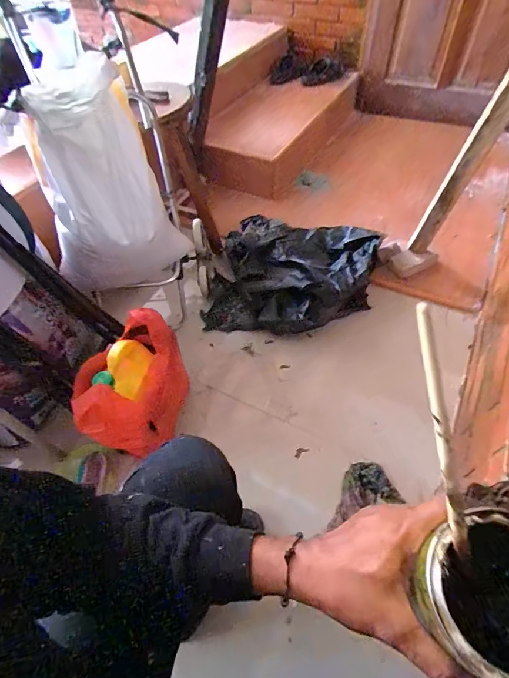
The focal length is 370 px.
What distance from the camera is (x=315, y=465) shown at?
36.89 inches

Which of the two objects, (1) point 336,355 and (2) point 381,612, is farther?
(1) point 336,355

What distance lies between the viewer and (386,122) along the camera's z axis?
185.8cm

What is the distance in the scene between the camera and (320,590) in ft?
0.931

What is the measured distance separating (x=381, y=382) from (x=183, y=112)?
0.928 metres

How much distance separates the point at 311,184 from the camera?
4.985ft

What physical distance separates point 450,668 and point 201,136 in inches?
60.15

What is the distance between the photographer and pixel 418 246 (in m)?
1.211

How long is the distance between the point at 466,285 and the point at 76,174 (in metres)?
1.160

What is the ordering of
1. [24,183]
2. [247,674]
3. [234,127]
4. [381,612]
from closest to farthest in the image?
[381,612] → [247,674] → [24,183] → [234,127]

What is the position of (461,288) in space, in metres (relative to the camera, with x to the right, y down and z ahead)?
(0.668, -0.163, 1.203)

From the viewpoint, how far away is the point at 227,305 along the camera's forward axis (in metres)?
1.191

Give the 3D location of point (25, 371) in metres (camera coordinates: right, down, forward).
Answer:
(-0.492, 0.070, 0.800)

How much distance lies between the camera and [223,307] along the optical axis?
119.1 cm

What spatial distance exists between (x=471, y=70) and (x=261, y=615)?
217.5 cm

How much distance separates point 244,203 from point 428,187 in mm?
850

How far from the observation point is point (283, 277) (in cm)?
117.4

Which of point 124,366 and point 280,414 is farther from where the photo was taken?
point 280,414

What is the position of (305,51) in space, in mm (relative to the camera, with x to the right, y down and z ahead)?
(240, -1353, 1753)

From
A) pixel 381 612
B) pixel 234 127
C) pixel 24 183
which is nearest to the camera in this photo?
pixel 381 612

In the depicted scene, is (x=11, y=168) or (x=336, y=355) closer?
(x=336, y=355)

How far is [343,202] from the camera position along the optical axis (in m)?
1.839

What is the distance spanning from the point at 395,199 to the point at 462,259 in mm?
520
